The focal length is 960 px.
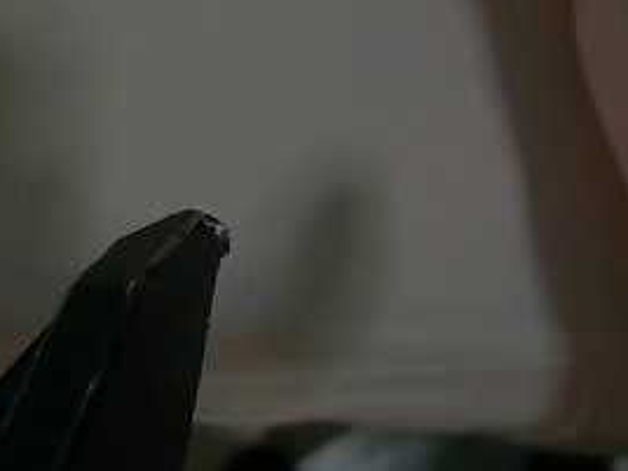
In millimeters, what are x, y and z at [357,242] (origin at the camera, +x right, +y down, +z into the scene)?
(11, 1, 241)

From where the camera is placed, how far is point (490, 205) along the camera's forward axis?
9.66 inches

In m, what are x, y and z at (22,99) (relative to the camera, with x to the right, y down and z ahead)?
(-0.069, -0.033, 0.234)

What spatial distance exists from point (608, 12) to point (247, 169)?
95 mm

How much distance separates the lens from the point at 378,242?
9.51 inches

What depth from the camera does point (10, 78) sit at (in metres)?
0.235

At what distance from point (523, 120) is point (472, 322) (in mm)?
55

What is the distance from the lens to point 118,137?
0.236 m

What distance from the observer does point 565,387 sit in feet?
0.820

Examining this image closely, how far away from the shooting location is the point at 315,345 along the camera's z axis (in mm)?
241

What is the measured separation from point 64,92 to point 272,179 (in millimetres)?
54

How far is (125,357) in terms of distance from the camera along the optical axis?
84mm

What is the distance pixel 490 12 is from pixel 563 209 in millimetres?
57

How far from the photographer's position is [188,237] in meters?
0.102

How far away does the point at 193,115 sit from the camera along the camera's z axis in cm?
23.9

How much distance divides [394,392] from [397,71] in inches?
3.23

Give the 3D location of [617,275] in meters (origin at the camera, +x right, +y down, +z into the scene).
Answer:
(0.080, 0.011, 0.248)

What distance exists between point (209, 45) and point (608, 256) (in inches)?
4.61
